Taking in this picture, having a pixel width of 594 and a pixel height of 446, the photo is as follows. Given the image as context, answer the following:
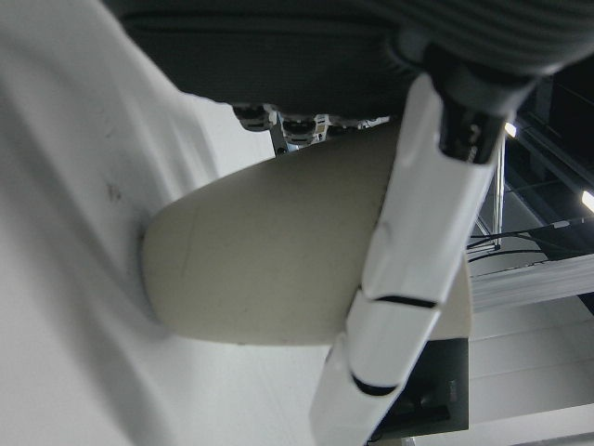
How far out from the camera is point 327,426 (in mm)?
109

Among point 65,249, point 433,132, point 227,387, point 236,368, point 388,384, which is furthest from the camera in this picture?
point 236,368

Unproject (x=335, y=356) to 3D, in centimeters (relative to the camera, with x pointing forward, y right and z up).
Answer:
(10.6, 0.9, -3.3)

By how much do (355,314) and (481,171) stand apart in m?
0.042

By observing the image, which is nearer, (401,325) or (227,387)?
(401,325)

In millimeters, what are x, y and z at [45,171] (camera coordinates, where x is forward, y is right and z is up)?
(117, -69, 14)

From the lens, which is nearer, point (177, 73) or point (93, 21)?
point (177, 73)

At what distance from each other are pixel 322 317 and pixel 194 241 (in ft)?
0.150

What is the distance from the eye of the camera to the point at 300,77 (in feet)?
0.279

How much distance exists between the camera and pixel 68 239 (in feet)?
0.397

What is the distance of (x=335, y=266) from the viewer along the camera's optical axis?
11.3 cm

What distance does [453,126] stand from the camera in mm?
73

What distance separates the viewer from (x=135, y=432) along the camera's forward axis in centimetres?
13.4

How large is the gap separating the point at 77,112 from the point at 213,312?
7.8 centimetres

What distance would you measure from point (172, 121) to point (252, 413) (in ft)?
0.577

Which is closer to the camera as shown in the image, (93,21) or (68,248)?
(68,248)

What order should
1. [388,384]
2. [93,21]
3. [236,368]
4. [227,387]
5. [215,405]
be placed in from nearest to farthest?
[388,384]
[93,21]
[215,405]
[227,387]
[236,368]

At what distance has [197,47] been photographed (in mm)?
79

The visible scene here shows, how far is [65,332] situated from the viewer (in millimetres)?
112

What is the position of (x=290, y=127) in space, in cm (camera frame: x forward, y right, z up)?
(16.2, -0.3, 3.5)

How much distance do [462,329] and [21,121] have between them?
129 mm

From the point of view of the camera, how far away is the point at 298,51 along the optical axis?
0.254ft

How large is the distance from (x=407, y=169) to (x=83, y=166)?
0.104 metres
